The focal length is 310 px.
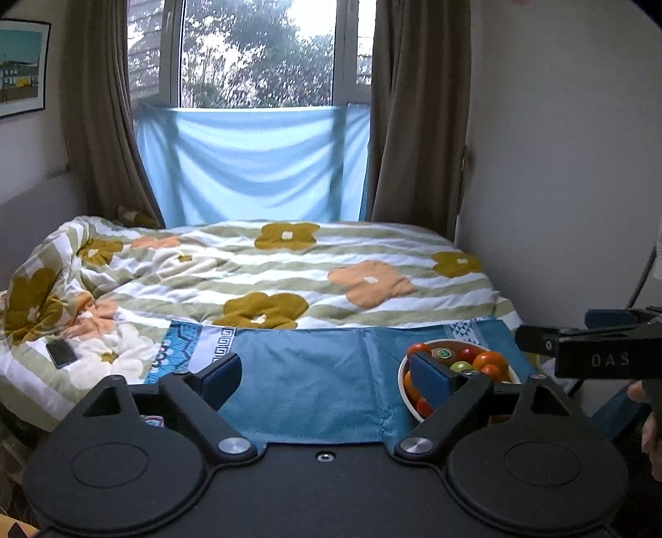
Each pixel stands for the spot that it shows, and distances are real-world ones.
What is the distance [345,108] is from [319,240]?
2.568 feet

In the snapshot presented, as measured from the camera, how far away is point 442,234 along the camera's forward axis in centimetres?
162.0

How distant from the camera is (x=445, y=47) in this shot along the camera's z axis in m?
1.095

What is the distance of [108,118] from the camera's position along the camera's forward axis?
114.1cm

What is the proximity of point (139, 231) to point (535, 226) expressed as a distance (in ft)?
5.660

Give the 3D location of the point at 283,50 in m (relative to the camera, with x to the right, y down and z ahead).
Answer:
(-0.221, -1.237, 1.256)

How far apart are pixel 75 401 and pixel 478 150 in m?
1.816

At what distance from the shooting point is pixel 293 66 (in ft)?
4.316

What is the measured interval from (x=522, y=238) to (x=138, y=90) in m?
2.047

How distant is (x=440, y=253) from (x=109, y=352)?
1.272m

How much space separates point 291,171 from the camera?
159.2cm

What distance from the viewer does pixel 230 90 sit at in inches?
52.72

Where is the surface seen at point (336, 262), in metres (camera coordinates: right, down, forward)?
(0.043, -0.091, 1.144)

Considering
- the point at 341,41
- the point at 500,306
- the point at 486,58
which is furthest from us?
the point at 341,41

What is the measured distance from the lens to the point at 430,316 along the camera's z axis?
0.890 m

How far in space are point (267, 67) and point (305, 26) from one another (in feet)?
1.024

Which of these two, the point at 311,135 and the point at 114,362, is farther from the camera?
the point at 311,135

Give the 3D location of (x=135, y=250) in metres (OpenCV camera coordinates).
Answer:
(-0.789, -0.153, 1.099)

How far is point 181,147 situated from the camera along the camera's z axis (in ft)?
4.718

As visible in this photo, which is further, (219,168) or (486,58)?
(219,168)

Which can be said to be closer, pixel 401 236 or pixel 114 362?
pixel 114 362

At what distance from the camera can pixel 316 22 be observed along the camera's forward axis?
1181 mm

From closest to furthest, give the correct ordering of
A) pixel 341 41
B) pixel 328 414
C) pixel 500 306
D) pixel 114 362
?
pixel 328 414 < pixel 114 362 < pixel 500 306 < pixel 341 41
